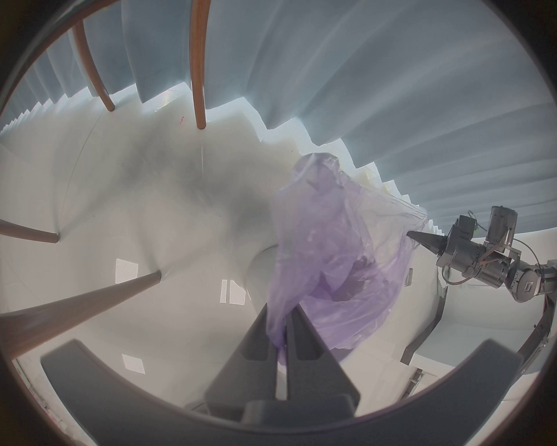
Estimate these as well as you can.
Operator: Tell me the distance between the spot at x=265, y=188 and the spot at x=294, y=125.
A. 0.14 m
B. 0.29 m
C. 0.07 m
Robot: B
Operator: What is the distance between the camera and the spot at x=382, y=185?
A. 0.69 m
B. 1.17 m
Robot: A
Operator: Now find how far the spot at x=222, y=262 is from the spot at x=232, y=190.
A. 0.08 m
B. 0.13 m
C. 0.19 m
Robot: C
